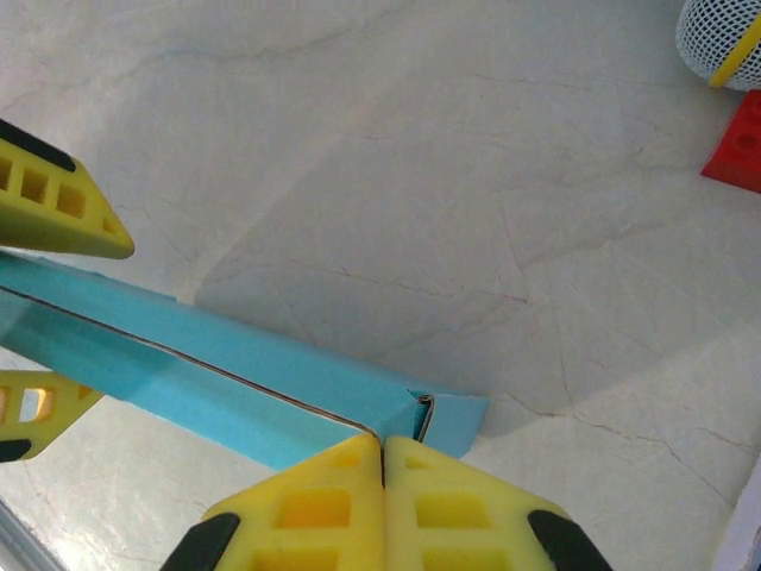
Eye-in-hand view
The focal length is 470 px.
[request] Is the red block near (737, 156) right of the gripper or left of it?
[reply] The side of the gripper that the red block near (737, 156) is on is the right.
[request] How far in front of the end effector tip, along its axis, is the red block near (737, 156)?
[reply] Counting only the direction the gripper points, the red block near (737, 156) is ahead of the jaw tips by 125 millimetres.
[request] From the wrist camera's point of view, how high or low is the red block near (737, 156) relative to the gripper's aim?
[reply] To line the gripper up with the red block near (737, 156) in its own frame, it must move 37 millimetres up.
